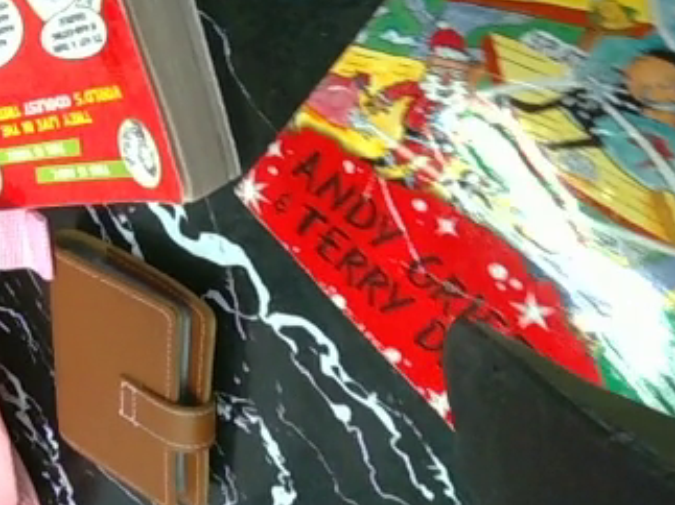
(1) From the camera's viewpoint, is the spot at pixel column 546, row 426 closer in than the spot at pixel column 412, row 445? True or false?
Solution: true
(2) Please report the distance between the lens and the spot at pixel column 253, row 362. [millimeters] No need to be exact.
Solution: ~299 mm
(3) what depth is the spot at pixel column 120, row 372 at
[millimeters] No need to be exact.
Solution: ~308 mm
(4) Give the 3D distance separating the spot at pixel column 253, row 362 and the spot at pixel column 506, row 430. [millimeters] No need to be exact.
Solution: ~187 mm
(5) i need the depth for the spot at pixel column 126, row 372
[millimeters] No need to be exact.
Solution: ~306 mm
